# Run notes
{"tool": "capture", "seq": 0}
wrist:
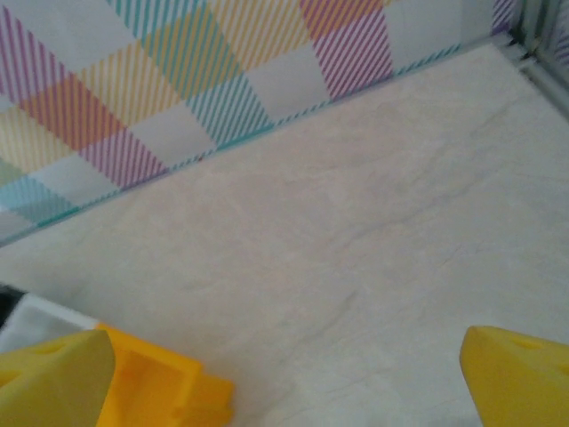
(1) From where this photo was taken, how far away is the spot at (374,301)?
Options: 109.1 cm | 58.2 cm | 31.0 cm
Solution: 31.0 cm
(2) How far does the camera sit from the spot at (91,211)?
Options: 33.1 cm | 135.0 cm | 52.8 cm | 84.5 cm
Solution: 52.8 cm
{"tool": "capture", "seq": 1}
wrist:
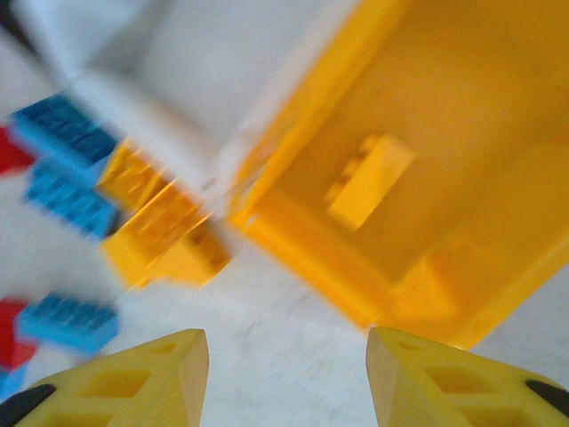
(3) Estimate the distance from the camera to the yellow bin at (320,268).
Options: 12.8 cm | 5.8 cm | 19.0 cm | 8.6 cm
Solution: 19.0 cm
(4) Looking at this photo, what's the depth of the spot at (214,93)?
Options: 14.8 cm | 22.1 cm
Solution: 22.1 cm
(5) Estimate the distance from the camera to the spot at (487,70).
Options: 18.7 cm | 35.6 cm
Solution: 18.7 cm
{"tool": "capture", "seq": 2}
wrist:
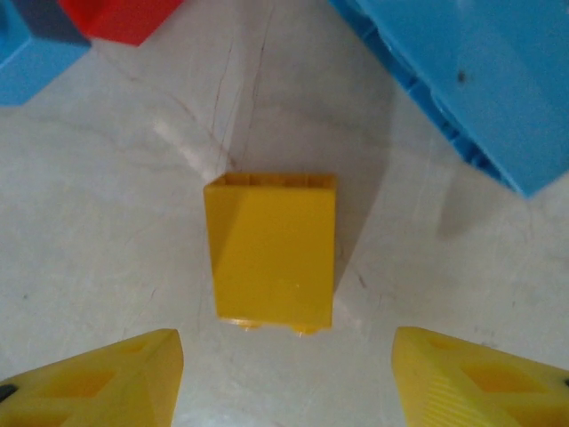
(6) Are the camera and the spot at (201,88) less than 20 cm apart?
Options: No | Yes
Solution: Yes
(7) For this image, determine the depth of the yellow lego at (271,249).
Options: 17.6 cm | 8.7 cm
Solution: 8.7 cm
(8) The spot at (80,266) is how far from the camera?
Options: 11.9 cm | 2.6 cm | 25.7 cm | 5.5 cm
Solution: 11.9 cm
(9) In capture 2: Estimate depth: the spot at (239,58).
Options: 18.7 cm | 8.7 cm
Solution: 8.7 cm
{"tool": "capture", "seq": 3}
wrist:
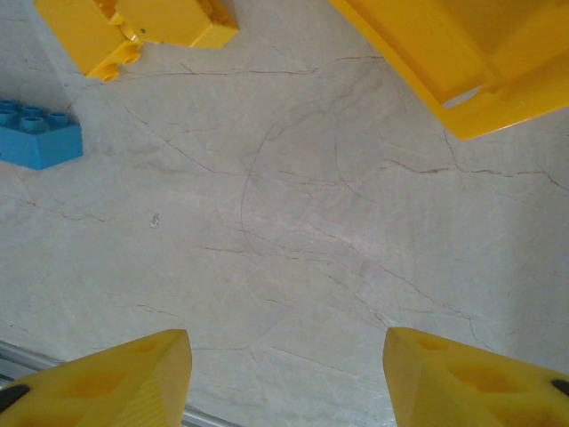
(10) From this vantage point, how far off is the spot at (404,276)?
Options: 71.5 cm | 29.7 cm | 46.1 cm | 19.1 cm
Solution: 19.1 cm
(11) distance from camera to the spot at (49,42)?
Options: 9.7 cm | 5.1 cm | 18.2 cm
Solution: 18.2 cm
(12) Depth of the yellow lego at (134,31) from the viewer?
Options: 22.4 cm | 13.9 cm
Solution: 13.9 cm
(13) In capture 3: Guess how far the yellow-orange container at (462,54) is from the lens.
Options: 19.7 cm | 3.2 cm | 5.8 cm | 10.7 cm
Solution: 10.7 cm
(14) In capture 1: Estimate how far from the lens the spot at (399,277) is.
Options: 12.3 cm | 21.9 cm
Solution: 21.9 cm
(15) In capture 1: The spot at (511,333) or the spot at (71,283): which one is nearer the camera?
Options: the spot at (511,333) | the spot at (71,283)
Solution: the spot at (511,333)
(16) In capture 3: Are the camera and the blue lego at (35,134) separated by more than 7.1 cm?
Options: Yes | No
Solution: Yes
